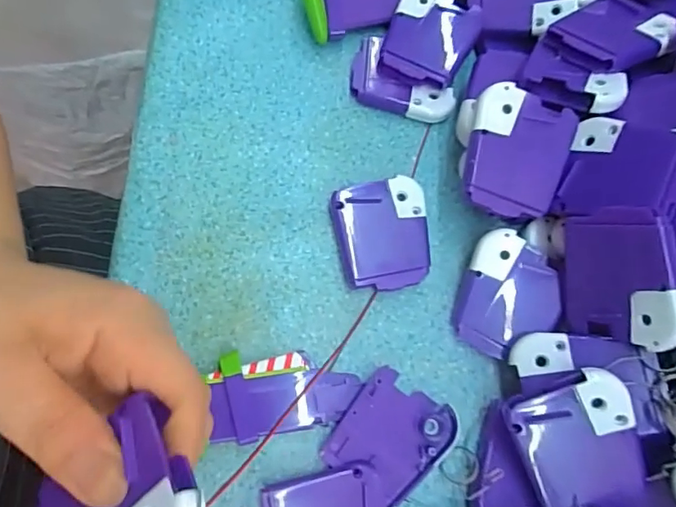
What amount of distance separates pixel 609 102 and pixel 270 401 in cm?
22.9

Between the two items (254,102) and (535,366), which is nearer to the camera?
(535,366)

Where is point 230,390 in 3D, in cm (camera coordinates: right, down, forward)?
(-5.4, 6.8, 25.5)

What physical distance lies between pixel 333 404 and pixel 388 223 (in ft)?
0.330

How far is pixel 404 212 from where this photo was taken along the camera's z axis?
0.289 meters

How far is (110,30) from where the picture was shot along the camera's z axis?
2.661ft

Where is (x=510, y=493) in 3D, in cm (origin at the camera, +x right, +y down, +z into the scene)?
(8.3, 11.6, 25.4)

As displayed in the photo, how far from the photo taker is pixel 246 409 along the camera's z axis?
0.253 meters

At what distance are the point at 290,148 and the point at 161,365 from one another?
0.566ft

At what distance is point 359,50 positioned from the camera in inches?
12.81

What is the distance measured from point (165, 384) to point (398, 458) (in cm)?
14.1

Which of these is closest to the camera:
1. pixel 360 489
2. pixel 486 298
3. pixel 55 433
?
pixel 55 433

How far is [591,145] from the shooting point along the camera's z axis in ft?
0.887

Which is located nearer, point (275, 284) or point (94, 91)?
point (275, 284)

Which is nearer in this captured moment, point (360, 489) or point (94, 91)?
point (360, 489)

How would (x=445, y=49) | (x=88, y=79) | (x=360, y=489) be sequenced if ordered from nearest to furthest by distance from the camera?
(x=360, y=489) < (x=445, y=49) < (x=88, y=79)

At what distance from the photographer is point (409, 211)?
29.0 centimetres

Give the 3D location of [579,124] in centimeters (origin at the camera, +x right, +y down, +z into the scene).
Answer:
(12.5, -6.7, 27.6)

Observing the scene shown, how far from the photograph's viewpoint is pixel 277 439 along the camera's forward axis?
0.848ft

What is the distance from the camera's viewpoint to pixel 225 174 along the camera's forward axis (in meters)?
0.296

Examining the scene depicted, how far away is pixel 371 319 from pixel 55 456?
0.555 feet

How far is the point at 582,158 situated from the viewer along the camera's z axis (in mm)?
272

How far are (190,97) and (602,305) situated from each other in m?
0.250
